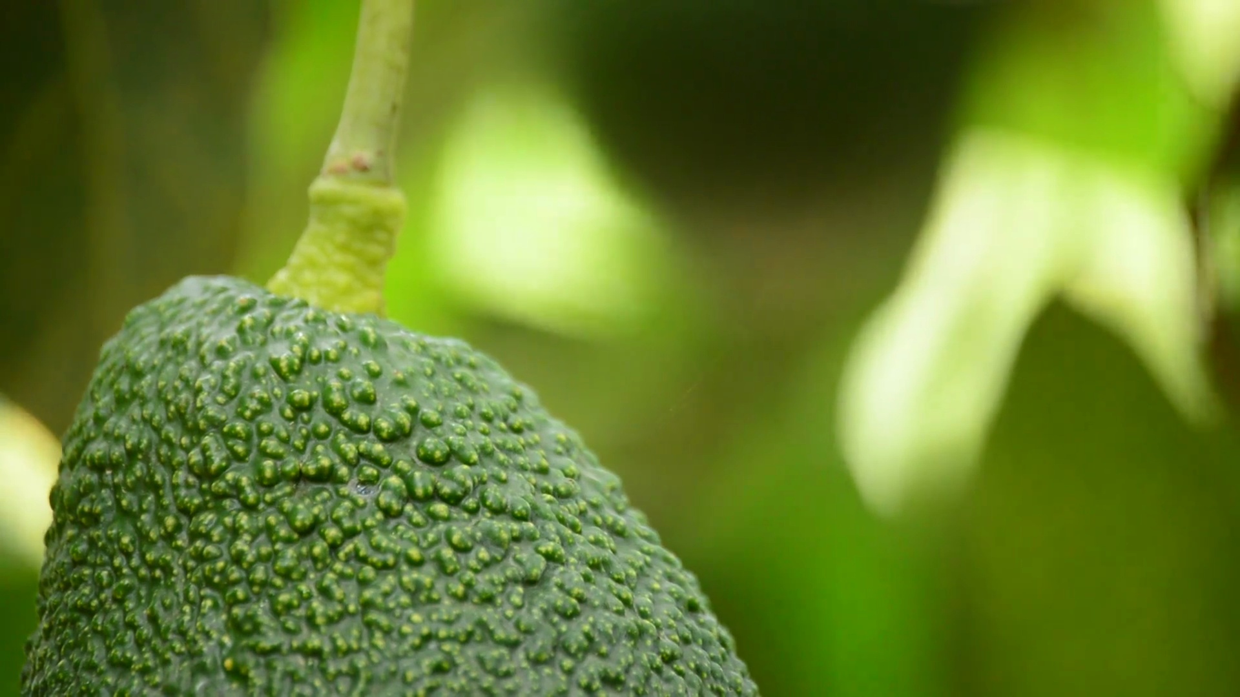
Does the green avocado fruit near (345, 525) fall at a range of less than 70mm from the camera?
no
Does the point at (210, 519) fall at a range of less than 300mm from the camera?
yes
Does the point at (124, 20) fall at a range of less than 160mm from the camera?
no
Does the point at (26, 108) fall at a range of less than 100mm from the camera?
no
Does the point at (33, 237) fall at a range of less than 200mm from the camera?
no
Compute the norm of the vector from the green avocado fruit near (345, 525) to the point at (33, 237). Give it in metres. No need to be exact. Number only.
0.11
